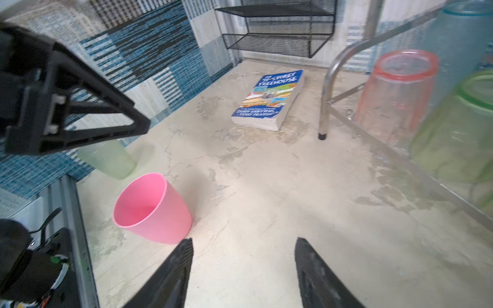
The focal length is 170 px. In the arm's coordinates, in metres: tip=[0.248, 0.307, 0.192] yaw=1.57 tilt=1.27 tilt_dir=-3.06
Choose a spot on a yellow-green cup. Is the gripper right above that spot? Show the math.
Yellow-green cup: pixel (107, 159)
Spot straight below the gripper: (277, 300)
Gap right in the image ≈ -0.339 m
Gap up in the image ≈ 0.237 m
Image right, in the arm's axes = (cos(yaw), sin(yaw)) = (cos(1.57), sin(1.57)) = (0.001, 1.000)
Image up, in the arm's axes = (-sin(yaw), cos(yaw)) = (-1.000, 0.001)
Move = gap right × image right + gap up × image up = -0.339 × (0.001, 1.000) + 0.237 × (-1.000, 0.001) = (-0.237, -0.339) m
Target = tip + move = (0.248, 0.307) + (-0.237, -0.339) = (0.011, -0.032) m
Length of the move = √((-0.237)² + (-0.339)²) = 0.414 m
Lined up (within 0.02 m)? 0.414 ≥ 0.02, so no
